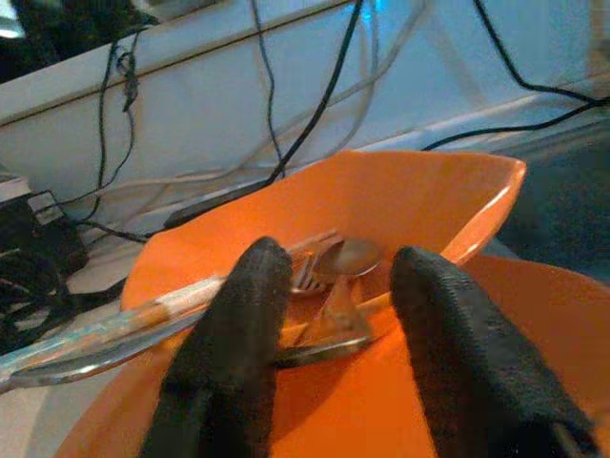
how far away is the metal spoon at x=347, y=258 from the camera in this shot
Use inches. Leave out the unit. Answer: 9.5
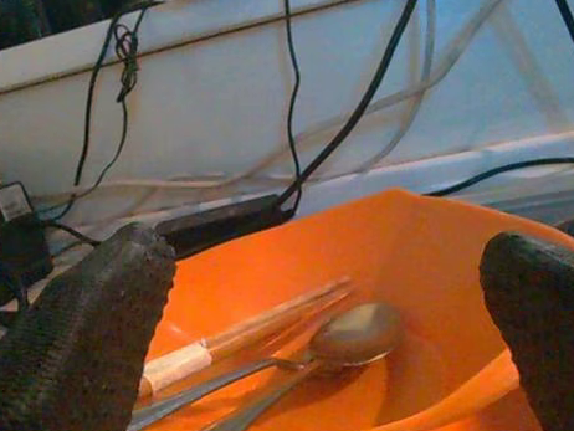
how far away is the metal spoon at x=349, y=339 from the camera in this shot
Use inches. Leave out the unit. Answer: 9.3
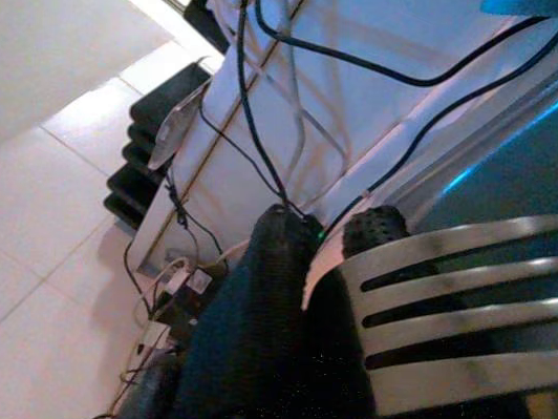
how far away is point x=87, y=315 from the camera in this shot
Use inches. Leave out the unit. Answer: 34.6
